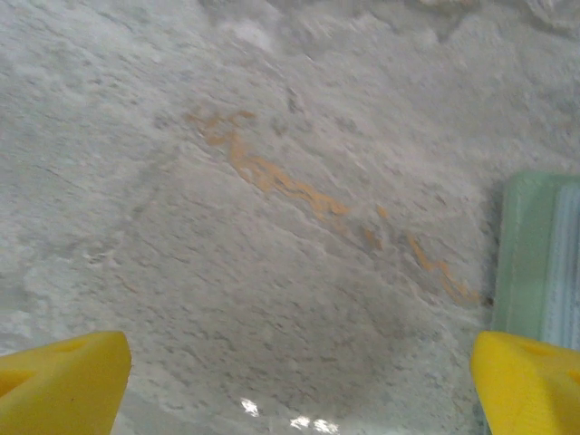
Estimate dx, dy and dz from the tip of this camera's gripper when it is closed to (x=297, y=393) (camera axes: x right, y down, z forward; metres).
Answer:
(0.000, 0.025, 0.027)

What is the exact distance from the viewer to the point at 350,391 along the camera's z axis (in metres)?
0.117

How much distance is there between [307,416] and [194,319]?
0.052 metres

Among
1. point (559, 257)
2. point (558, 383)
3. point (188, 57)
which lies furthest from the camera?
point (188, 57)

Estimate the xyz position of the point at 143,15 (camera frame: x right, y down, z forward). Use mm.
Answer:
(-62, -83, 145)

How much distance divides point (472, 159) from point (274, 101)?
7.2 centimetres

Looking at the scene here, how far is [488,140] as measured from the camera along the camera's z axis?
4.55 inches

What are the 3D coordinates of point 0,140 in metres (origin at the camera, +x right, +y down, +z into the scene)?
(-0.128, -0.034, 0.153)

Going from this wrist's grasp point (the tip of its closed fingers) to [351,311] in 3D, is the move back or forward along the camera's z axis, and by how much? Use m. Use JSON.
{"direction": "forward", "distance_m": 0.026}

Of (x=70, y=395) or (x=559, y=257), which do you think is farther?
(x=559, y=257)

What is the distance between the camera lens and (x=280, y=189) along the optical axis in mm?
128

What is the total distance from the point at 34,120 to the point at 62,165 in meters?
0.026

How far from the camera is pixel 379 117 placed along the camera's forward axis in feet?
0.404

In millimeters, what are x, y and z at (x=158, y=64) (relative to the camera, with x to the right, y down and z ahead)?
(-55, -62, 142)

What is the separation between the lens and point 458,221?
0.115 m

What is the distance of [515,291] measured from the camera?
0.110 metres

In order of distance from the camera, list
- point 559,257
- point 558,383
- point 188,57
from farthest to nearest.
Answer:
point 188,57, point 559,257, point 558,383

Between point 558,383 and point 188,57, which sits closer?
point 558,383

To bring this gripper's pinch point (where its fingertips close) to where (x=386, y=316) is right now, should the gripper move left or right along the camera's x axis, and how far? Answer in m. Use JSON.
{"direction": "right", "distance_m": 0.029}

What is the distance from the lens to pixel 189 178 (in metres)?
0.135

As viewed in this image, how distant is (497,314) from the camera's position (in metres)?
0.111

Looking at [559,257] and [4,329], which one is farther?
[4,329]

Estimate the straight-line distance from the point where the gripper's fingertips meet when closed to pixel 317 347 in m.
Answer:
0.030

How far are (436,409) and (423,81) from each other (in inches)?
4.25

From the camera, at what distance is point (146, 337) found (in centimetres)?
13.3

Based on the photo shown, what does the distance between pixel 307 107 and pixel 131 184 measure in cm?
7.4

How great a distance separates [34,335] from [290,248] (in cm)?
11.1
